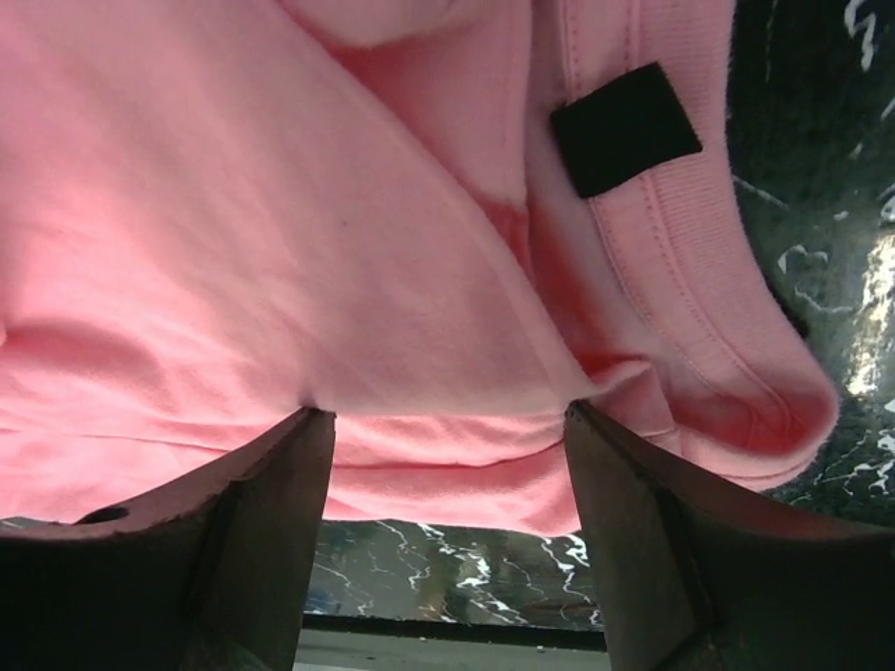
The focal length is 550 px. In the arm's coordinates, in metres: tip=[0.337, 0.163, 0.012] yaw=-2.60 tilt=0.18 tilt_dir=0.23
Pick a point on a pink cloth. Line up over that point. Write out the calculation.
Pink cloth: pixel (274, 208)
Spot straight below the gripper: (446, 412)
Error right in the image ~ -0.032 m
Error up in the image ~ 0.063 m
Image right, in the arm's axes = (cos(yaw), sin(yaw)) = (cos(-2.60), sin(-2.60)) = (-0.857, -0.516)
Image up, in the arm's axes = (-sin(yaw), cos(yaw)) = (0.516, -0.857)
Move = error right * image right + error up * image up = -0.032 * (-0.857, -0.516) + 0.063 * (0.516, -0.857) = (0.060, -0.037) m
New position = tip + move = (0.337, 0.163) + (0.060, -0.037) = (0.397, 0.126) m
Length of the move = sqrt(0.060**2 + (-0.037)**2) = 0.070 m
Lined up already (within 0.02 m)? 0.070 >= 0.02, so no
